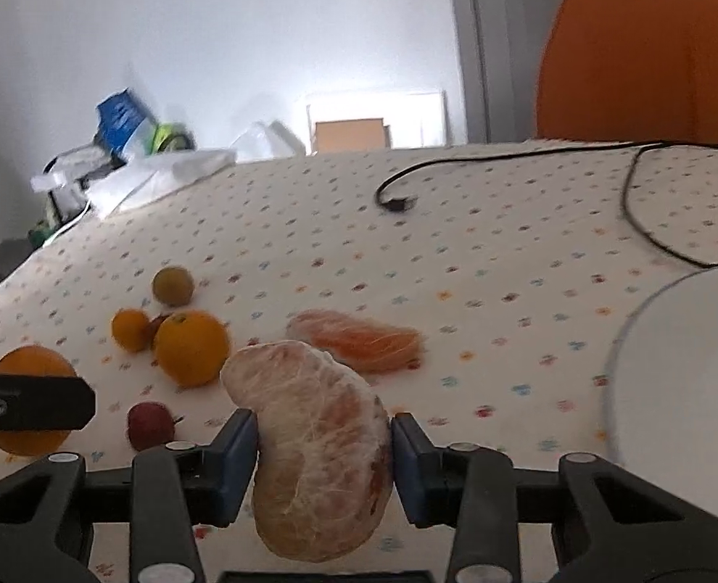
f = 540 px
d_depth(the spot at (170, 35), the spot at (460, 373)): 1.48m
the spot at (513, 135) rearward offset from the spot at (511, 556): 1.61m
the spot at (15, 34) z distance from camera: 1.80m
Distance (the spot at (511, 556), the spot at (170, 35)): 2.05m
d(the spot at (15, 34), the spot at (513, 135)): 2.07m
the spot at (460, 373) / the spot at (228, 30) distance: 1.79m
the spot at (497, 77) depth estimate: 1.59m
